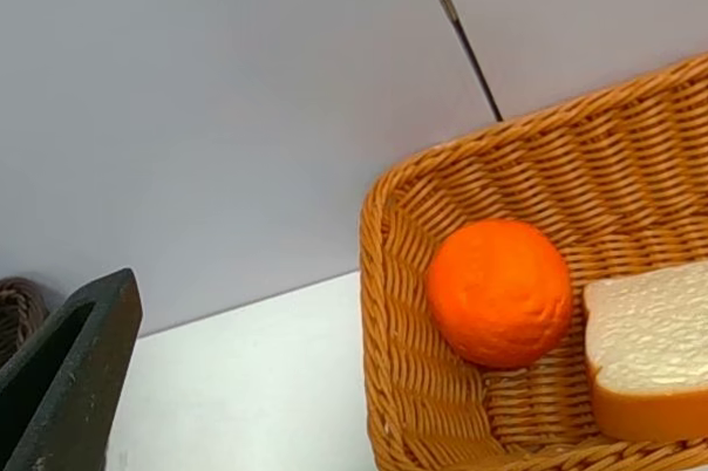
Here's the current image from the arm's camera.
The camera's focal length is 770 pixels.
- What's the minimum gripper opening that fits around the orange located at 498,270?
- ~7.2 centimetres
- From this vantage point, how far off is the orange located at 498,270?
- ~37.0 centimetres
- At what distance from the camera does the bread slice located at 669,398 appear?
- ~28.5 centimetres
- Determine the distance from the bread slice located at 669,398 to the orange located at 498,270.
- ~11.3 centimetres
